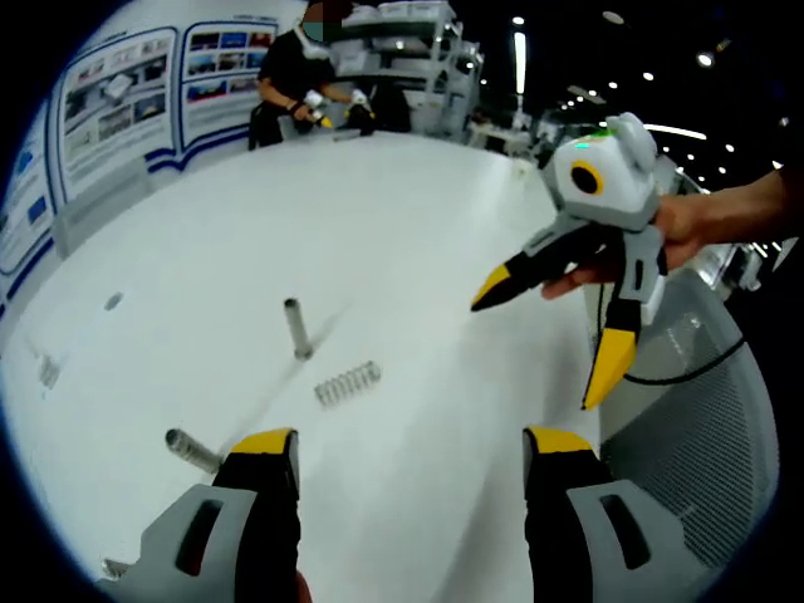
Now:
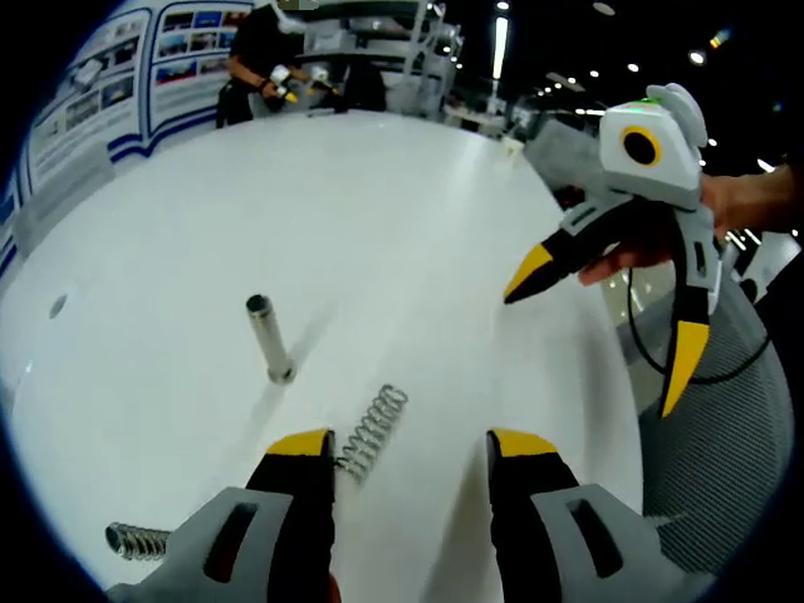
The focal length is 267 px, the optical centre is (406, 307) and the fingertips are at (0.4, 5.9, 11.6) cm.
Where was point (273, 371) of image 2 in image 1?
[298, 351]
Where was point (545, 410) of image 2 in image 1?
[512, 403]
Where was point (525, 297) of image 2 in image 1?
[488, 307]
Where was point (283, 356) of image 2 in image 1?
[305, 340]
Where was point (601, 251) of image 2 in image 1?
[562, 270]
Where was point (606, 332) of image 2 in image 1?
[580, 339]
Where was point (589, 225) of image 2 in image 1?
[545, 248]
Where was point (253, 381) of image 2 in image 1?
[280, 358]
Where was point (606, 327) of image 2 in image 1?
[581, 335]
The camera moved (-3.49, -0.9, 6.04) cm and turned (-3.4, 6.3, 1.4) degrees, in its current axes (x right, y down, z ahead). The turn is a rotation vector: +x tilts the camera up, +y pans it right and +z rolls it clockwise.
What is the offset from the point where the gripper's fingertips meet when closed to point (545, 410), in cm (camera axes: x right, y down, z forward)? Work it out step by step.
Same point in image 1: (512, 403)
Lens distortion: too large to triangulate
Depth by eye: about 15.0 cm
Right of the camera: about 9.2 cm
Down from the camera: about 6.8 cm
Offset = (right, down, depth) - fingertips = (9.2, 6.8, 15.0) - (0.4, 5.9, 11.6) = (8.8, 0.9, 3.4) cm
Would the fingertips close on that exact spot? no
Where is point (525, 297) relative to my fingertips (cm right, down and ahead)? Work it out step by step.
Same point in image 1: (488, 307)
Lens distortion: small
Corrected for the turn = (488, 307) rotated by (3.4, -6.3, -1.4) degrees = (457, 290)
Disparity in x = 457 - 525 = -68 px
Pixels from centre = 457 - 406 = 51 px
Depth = (focal length * move right - pixels from centre * move ahead) / disparity = (267 * (-3.49) - 51 * 6.04) / (-68) = (-931.83 - 308.04) / (-68) = -1239.87 / (-68) = 18.2 cm
Right of the camera: about 8.8 cm
Down from the camera: about -0.8 cm
Offset = (right, down, depth) - fingertips = (8.8, -0.8, 18.2) - (0.4, 5.9, 11.6) = (8.4, -6.7, 6.6) cm
Would the fingertips close on that exact spot? no
